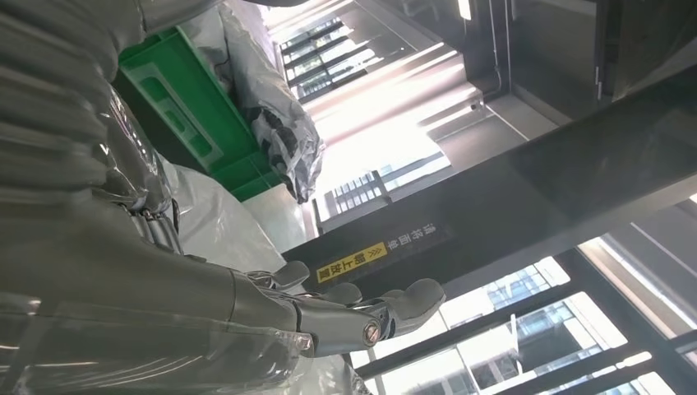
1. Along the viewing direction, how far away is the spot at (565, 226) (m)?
0.368 m
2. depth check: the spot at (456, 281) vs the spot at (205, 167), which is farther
The spot at (205, 167)
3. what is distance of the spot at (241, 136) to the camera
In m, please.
0.597 m
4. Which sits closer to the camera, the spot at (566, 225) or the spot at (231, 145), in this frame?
The spot at (566, 225)
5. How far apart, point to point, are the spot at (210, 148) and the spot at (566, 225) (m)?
0.532 m
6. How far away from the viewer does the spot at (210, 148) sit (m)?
0.603 m
